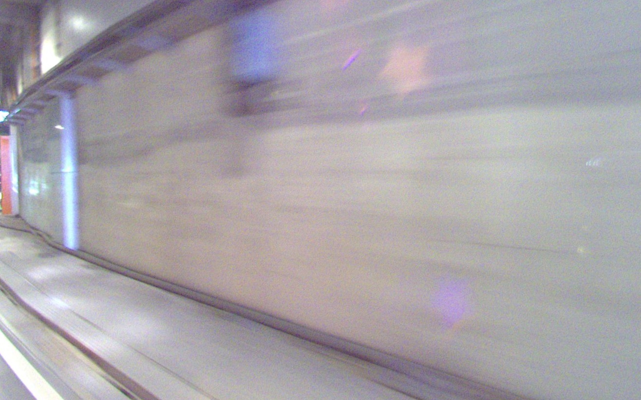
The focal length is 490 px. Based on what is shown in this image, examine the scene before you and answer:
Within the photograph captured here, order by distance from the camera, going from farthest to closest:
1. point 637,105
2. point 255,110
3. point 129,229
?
point 129,229
point 255,110
point 637,105

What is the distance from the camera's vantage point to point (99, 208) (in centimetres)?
818

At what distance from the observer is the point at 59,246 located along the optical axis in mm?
9574

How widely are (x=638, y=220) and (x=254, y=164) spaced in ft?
10.6

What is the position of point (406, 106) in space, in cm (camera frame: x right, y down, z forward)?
(59, -62, 323)

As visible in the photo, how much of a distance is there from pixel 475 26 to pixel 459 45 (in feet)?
0.47

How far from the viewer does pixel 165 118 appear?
5962 millimetres

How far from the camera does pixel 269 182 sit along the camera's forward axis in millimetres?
4472

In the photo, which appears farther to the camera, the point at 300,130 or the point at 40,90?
the point at 40,90

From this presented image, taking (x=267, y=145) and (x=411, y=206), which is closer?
(x=411, y=206)

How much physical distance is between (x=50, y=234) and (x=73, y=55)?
341 cm

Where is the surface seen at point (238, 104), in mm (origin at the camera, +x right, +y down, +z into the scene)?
(-787, -903, 4758)

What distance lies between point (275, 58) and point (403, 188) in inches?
69.7

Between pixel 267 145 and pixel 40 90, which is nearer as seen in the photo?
pixel 267 145

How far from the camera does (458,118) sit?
2.97 metres

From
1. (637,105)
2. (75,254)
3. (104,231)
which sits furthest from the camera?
(75,254)

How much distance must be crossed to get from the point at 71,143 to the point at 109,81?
7.11 ft

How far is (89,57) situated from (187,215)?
2.75 metres

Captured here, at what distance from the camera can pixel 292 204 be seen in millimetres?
4245

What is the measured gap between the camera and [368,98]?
3491 mm

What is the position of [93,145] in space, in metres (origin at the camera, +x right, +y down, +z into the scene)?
(-3.66, -0.87, 8.28)

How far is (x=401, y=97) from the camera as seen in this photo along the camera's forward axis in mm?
3244

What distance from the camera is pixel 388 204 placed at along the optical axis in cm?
342
